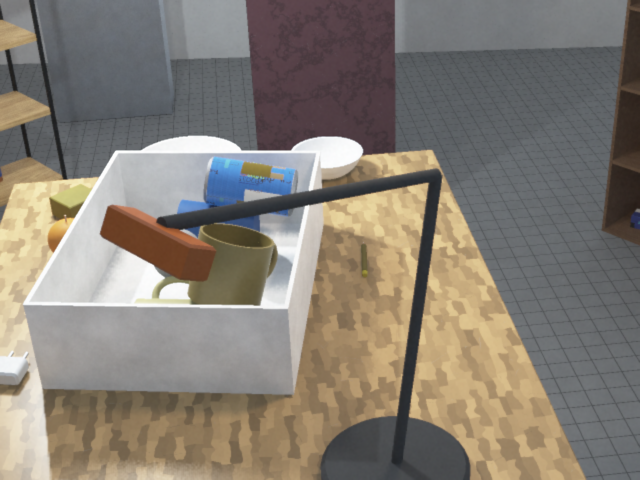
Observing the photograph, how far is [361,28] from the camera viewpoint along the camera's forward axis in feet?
8.815

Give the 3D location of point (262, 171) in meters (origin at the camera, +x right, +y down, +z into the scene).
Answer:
(-0.078, -0.092, 1.373)

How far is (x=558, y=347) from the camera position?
2.461 metres

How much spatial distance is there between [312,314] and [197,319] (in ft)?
0.727

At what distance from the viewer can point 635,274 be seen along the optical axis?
2.726 meters

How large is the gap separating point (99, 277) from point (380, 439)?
1.693ft

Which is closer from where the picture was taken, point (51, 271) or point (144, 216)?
point (144, 216)

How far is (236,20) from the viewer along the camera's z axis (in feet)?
13.844

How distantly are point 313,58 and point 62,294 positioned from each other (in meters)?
1.587

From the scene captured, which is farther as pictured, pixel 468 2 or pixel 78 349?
pixel 468 2

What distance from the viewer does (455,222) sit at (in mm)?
1506

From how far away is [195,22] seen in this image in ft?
13.875

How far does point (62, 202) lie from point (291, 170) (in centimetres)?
38.9

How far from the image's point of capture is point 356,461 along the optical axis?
1.049 meters

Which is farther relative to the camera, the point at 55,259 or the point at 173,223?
the point at 55,259

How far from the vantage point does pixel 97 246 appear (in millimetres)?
1392

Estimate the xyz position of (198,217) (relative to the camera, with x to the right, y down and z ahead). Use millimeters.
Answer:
(-86, -16, 718)
